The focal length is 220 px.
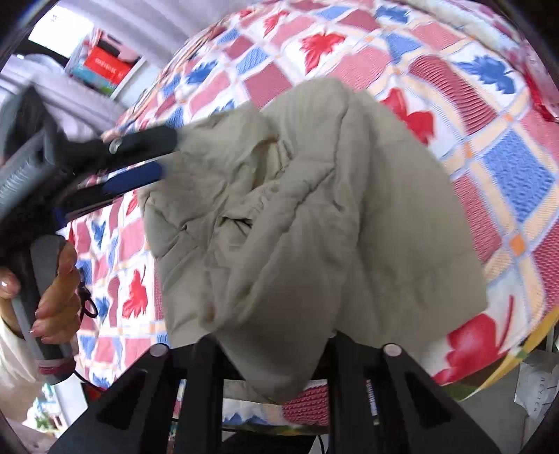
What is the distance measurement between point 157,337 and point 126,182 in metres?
0.307

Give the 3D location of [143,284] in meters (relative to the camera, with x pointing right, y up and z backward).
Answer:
(-0.269, -0.095, -0.382)

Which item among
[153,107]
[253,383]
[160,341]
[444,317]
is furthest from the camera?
[153,107]

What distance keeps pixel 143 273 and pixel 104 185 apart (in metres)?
0.315

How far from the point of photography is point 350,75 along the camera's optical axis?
247 millimetres

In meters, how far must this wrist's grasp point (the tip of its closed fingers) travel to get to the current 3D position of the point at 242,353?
0.056

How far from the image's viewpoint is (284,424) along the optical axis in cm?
16.3

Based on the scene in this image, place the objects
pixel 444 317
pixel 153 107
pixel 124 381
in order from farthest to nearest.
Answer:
1. pixel 153 107
2. pixel 444 317
3. pixel 124 381

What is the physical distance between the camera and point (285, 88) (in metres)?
0.326

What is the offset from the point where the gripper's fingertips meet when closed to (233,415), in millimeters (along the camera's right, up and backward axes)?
(-51, -179, -66)

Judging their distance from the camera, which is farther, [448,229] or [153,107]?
[153,107]

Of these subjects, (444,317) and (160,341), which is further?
(160,341)

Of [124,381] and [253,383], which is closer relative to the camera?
[124,381]

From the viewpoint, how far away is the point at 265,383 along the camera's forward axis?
7.3cm

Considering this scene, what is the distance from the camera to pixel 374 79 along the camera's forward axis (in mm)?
220

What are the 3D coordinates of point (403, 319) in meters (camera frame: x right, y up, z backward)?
(0.098, -0.060, -0.133)

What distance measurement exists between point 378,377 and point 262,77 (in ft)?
1.685

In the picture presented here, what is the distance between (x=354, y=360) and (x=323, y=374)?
0.019m

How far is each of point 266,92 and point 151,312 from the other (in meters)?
0.480

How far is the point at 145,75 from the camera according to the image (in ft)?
2.566

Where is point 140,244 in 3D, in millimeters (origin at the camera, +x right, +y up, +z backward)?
(-300, -13, -423)

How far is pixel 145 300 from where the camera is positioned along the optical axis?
1.208ft

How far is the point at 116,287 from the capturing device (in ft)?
1.475

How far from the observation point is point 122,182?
0.138 metres

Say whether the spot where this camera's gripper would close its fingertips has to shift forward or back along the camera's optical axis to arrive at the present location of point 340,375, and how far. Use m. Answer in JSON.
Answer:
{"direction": "back", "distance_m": 0.073}

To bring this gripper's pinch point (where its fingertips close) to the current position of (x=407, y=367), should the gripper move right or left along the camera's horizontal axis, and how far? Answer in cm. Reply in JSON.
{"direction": "right", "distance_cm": 4.5}

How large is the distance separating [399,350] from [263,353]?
5.3cm
